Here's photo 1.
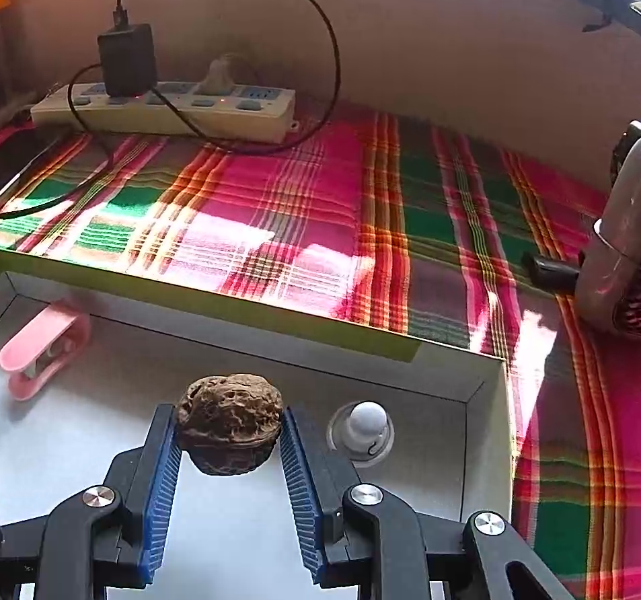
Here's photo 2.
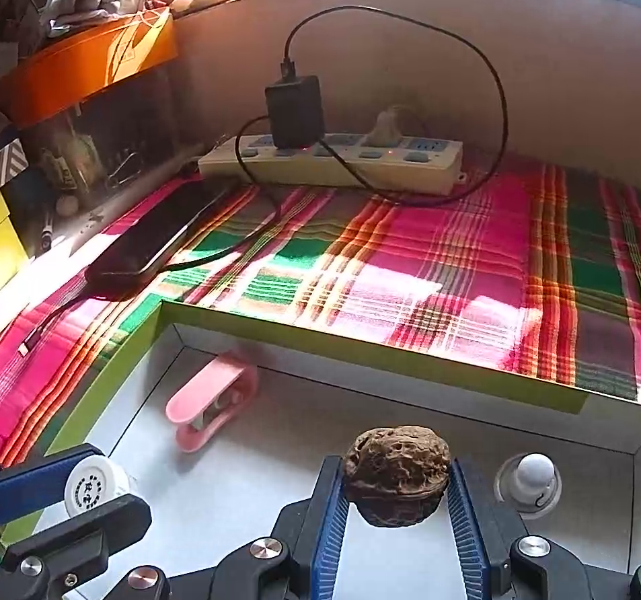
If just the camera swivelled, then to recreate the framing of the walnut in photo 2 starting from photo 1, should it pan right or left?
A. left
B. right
A.
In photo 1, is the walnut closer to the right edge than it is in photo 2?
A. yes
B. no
B.
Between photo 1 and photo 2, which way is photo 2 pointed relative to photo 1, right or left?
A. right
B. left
B.
